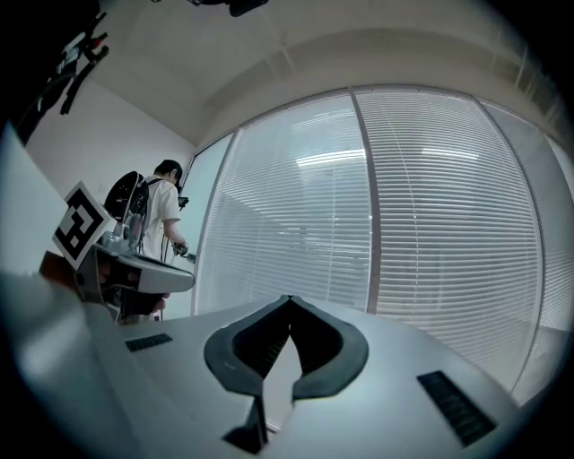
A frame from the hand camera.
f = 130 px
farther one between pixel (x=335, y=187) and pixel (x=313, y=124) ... Pixel (x=313, y=124).
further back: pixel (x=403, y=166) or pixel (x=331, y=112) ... Pixel (x=331, y=112).
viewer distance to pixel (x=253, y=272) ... 65.5 cm.
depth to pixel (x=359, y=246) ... 47.8 cm.
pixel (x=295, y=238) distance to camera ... 60.6 cm.
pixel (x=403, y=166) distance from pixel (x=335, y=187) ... 32.6 cm.
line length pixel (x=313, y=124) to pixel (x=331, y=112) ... 15.5 cm.
